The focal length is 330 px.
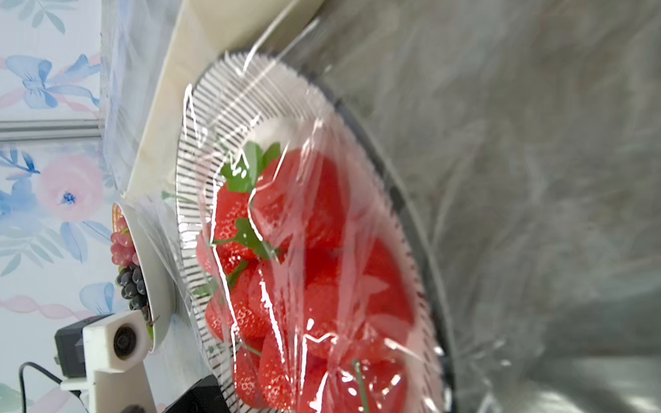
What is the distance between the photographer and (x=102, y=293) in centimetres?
64.8

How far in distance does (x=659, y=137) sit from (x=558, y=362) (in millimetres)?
58

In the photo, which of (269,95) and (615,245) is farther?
(269,95)

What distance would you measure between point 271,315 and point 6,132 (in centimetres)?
78.6

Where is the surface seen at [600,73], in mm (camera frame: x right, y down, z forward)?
(62, -28, 84)

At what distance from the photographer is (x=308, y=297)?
4.88 inches

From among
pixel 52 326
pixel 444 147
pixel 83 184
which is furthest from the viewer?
pixel 83 184

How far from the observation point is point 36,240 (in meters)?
0.618

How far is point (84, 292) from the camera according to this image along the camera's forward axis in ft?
2.076

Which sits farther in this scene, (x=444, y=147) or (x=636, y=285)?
(x=444, y=147)

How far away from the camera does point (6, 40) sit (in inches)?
19.55

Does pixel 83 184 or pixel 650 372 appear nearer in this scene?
pixel 650 372

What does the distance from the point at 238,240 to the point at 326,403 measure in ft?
0.269

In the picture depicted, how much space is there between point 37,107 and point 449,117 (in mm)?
807

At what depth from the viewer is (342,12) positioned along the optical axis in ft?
0.454

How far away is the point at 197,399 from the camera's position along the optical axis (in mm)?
232

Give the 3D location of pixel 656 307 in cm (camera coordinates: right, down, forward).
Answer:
(7.5, 2.2, 8.0)

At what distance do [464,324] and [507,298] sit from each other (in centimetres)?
1.9

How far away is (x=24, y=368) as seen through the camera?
0.544m

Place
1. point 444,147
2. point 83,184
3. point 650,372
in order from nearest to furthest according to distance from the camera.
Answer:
point 650,372
point 444,147
point 83,184

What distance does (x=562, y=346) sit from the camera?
94 mm

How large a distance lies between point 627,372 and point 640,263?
0.026 meters

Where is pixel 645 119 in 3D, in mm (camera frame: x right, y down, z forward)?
(69, -17, 79)
